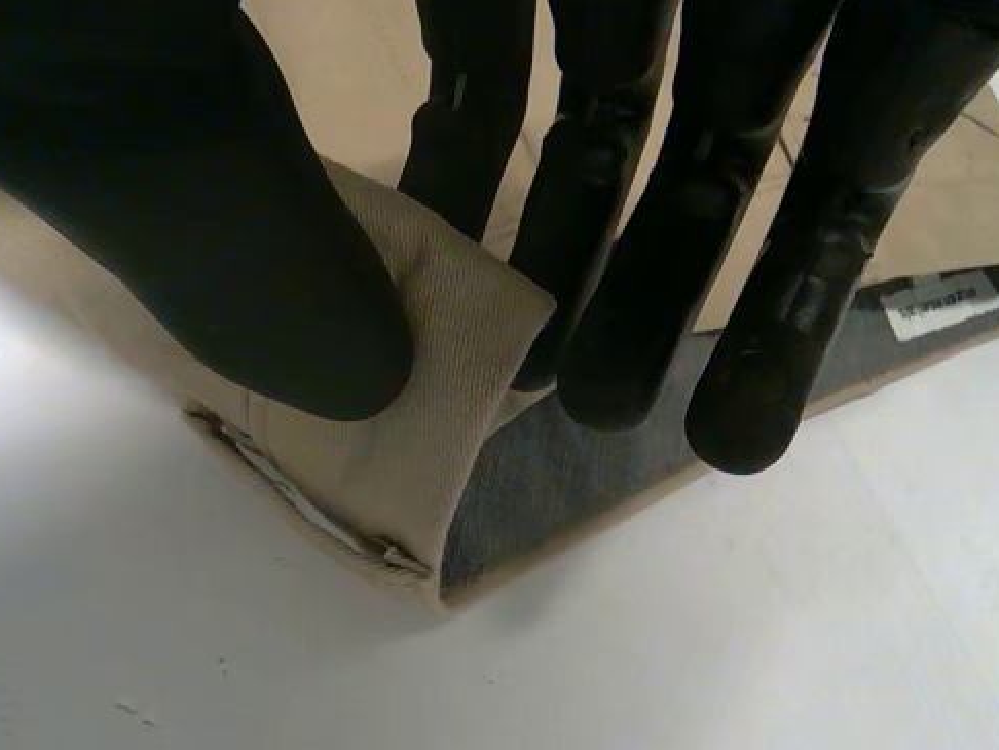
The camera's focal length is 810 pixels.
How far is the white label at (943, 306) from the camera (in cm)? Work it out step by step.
Real size ≈ 2.0 cm
Endpoints: (934, 277), (950, 326)
Size in the image = √((950 - 934)² + (326 - 277)²) = 52 px
Distance = focal length × real size / size in the image = 810 × 2.0 / 52 = 31.2 cm
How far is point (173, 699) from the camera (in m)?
0.14
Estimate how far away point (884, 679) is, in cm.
21.5
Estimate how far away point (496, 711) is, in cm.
16.6
